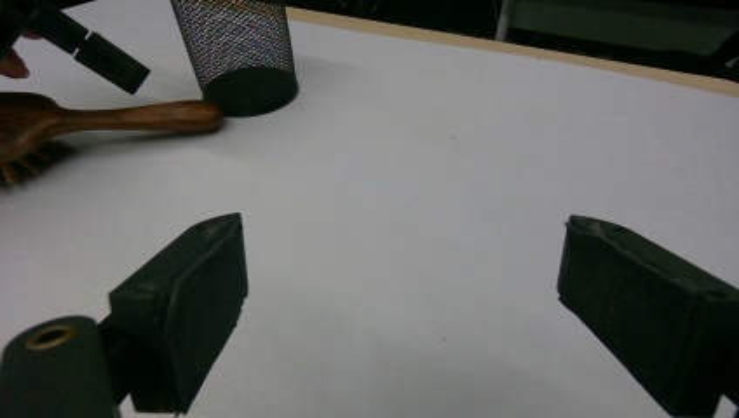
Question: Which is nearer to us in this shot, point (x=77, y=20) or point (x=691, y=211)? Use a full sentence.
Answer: Of point (x=77, y=20) and point (x=691, y=211), the shallower in depth is point (x=691, y=211).

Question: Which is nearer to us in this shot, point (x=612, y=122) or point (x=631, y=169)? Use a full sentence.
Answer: Of point (x=612, y=122) and point (x=631, y=169), the shallower in depth is point (x=631, y=169).

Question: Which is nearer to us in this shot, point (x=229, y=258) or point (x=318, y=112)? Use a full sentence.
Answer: Of point (x=229, y=258) and point (x=318, y=112), the shallower in depth is point (x=229, y=258).

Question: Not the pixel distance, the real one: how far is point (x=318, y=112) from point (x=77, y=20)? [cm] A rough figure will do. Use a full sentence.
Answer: Going straight from point (x=318, y=112) to point (x=77, y=20) covers 40cm.

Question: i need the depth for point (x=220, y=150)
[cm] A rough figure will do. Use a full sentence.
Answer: Point (x=220, y=150) sits 27cm from the camera.

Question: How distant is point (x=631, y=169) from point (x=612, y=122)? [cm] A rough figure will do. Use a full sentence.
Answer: The distance separating point (x=612, y=122) and point (x=631, y=169) is roughly 6cm.

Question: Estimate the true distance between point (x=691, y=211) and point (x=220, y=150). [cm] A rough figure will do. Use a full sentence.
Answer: As the crow flies, point (x=691, y=211) to point (x=220, y=150) is 31cm.

